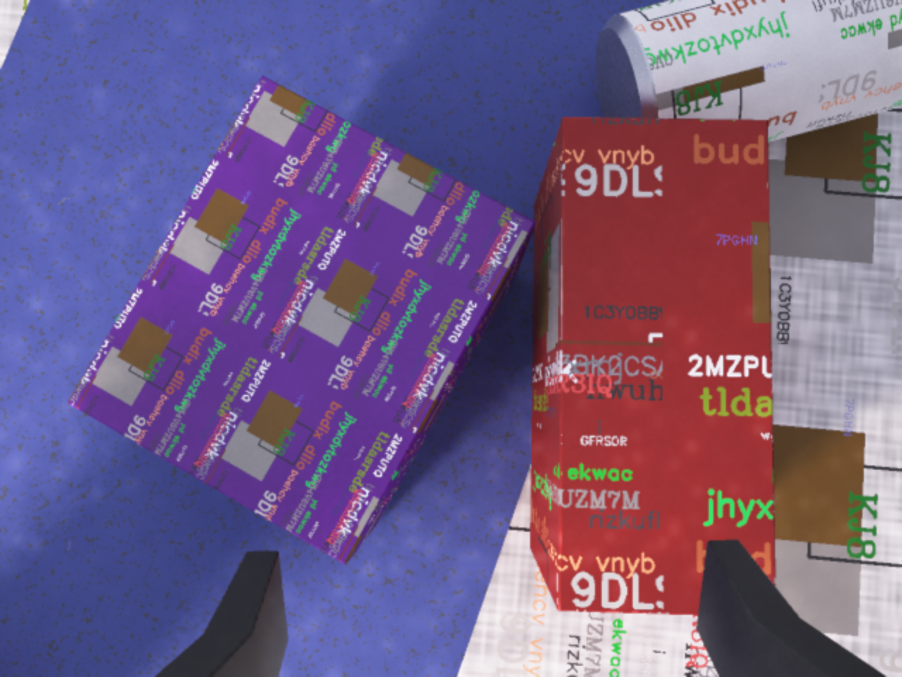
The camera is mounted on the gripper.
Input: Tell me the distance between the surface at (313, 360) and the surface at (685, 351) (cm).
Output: 12
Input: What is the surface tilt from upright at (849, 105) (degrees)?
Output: 19
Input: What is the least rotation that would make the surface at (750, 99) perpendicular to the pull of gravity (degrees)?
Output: 42
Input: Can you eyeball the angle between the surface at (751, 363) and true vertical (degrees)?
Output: 90
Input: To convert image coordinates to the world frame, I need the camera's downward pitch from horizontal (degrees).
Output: 85
